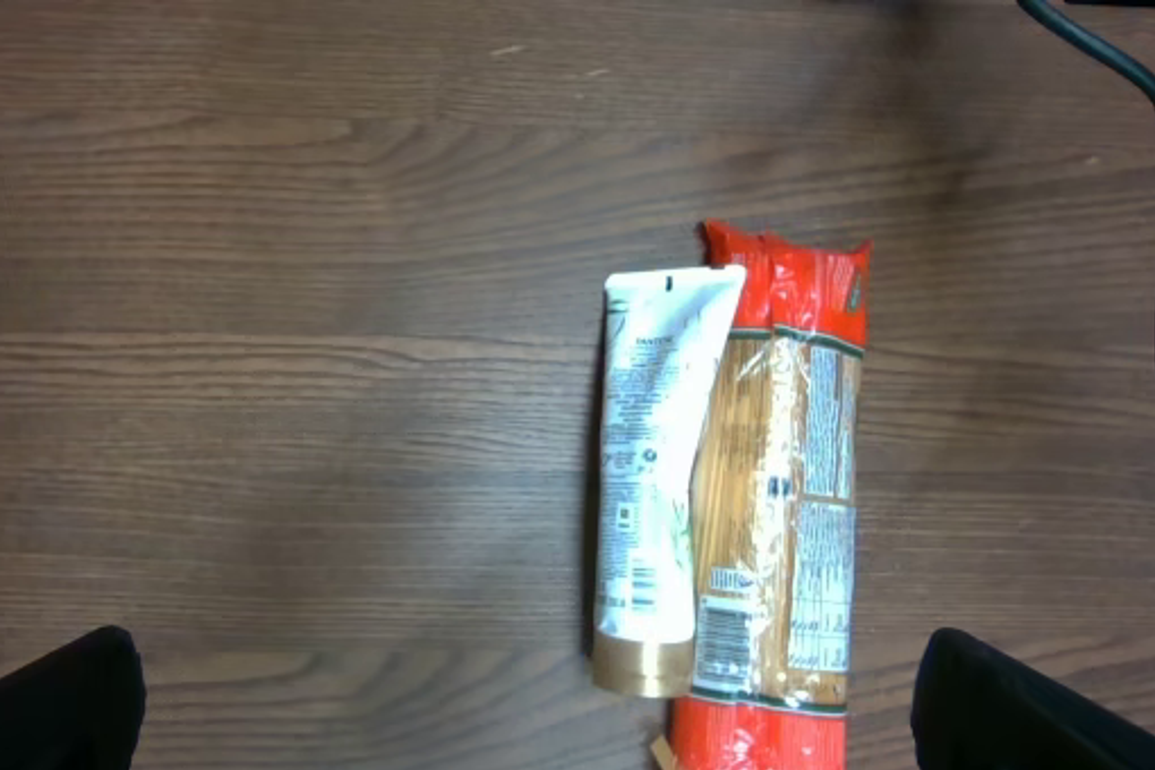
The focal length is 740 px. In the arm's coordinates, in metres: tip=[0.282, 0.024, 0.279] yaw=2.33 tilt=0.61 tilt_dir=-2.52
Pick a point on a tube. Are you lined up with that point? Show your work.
Tube: pixel (671, 306)
Where the gripper would land if lowered vertically: (462, 559)
Gap right in the image ≈ 0.102 m
Gap up in the image ≈ 0.128 m
Image right, in the arm's axes = (cos(yaw), sin(yaw)) = (cos(2.33), sin(2.33)) = (-0.688, 0.725)
Image up, in the arm's axes = (-sin(yaw), cos(yaw)) = (-0.725, -0.688)
Move = gap right * image right + gap up * image up = 0.102 * (-0.688, 0.725) + 0.128 * (-0.725, -0.688) = (-0.163, -0.014) m
Target = tip + move = (0.282, 0.024) + (-0.163, -0.014) = (0.119, 0.010) m
Distance to move = sqrt((-0.163)^2 + (-0.014)^2) = 0.164 m
Lined up (within 0.02 m)? 0.164 >= 0.02, so no
